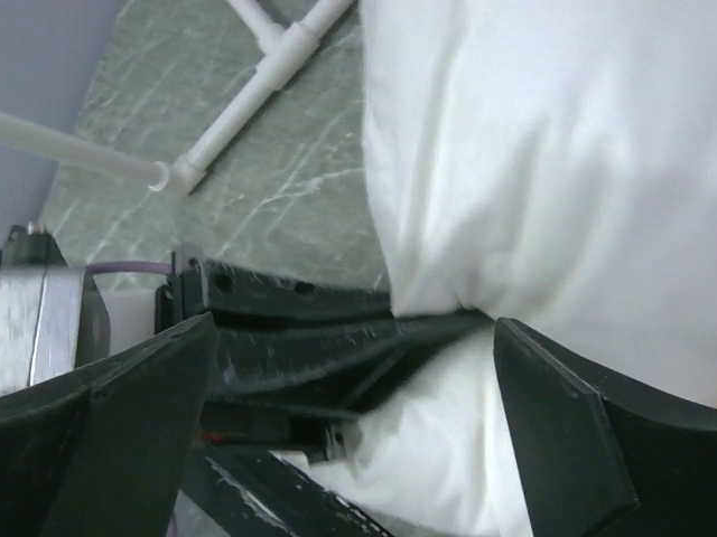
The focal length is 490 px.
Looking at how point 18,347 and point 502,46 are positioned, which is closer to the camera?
point 18,347

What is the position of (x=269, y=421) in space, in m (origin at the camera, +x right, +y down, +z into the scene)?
(-0.034, 0.059, 0.188)

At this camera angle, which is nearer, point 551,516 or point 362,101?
point 551,516

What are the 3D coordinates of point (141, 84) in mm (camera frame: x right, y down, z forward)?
(-279, -237, 630)

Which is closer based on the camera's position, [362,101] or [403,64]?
[403,64]

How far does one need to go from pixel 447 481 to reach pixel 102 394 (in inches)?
6.40

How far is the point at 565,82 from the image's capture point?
13.7 cm

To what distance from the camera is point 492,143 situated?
0.486 feet

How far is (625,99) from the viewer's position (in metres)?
0.129

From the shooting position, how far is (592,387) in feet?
0.282

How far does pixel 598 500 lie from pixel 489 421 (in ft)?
0.431

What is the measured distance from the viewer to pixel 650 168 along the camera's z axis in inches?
4.81

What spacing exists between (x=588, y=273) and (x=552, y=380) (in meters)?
0.049

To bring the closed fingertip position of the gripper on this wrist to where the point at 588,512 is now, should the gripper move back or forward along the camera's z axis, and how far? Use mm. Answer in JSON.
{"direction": "back", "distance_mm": 66}

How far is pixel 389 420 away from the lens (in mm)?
219

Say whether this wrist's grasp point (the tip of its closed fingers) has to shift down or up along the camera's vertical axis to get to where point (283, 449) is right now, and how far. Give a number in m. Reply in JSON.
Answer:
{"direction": "down", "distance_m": 0.059}

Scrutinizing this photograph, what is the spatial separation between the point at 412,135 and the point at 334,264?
1.088ft

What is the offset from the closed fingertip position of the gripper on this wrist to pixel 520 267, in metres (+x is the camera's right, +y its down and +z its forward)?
(0.052, -0.018, 0.004)

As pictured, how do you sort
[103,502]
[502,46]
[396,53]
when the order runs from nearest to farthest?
[103,502]
[502,46]
[396,53]

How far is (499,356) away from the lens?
0.143 meters

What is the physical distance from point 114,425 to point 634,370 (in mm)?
133

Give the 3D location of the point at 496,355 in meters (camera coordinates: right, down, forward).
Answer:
(0.042, 0.026, 0.145)

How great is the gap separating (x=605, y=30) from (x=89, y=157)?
1.510ft

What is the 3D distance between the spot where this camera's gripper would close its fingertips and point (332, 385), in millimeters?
63

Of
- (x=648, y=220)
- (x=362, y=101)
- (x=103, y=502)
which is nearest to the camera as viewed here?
(x=103, y=502)

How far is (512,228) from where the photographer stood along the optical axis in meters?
0.151

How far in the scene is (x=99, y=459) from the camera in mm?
88
